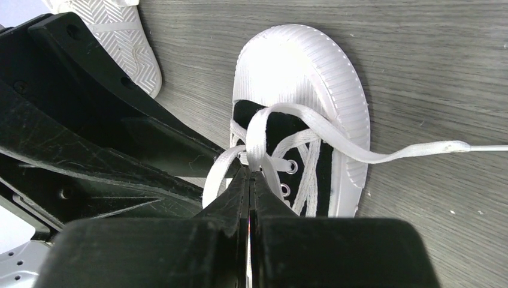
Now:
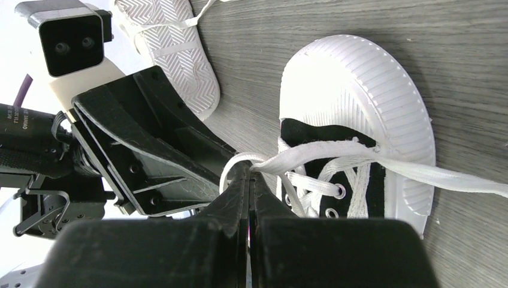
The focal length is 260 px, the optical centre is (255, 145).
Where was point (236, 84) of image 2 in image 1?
[181, 71]
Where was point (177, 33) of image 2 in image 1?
[114, 10]
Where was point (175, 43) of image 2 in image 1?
[111, 21]
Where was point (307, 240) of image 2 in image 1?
on the gripper
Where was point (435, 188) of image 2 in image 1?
[368, 165]
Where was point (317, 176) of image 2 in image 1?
[271, 153]
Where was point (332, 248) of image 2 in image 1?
on the gripper
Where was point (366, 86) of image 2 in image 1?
[320, 69]
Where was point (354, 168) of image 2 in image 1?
[307, 143]
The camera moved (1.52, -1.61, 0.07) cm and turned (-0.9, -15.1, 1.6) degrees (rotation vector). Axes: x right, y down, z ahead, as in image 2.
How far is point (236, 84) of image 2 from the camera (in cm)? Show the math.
Match in image 1: (181, 71)
Lens distortion: small
Corrected for the turn = (181, 71) rotated by (0.9, 15.1, -1.6) degrees = (249, 71)
Disparity in x = 249 - 236 = 13 px
Pixels from centre = 249 - 255 = -6 px
Depth = (focal length × move right - pixels from centre × move ahead) / disparity = (260 × 1.52 - (-6) × 0.07) / 13 = (395.2 - (-0.42)) / 13 = 395.62 / 13 = 30.4 cm
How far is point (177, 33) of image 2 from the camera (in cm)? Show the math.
Match in image 1: (114, 10)
Lens distortion: small
Corrected for the turn = (114, 10) rotated by (0.9, 15.1, -1.6) degrees = (189, 21)
Disparity in x = 189 - 177 = 12 px
Pixels from centre = 189 - 255 = -66 px
Depth = (focal length × move right - pixels from centre × move ahead) / disparity = (260 × 1.52 - (-66) × 0.07) / 12 = (395.2 - (-4.62)) / 12 = 399.82 / 12 = 33.3 cm
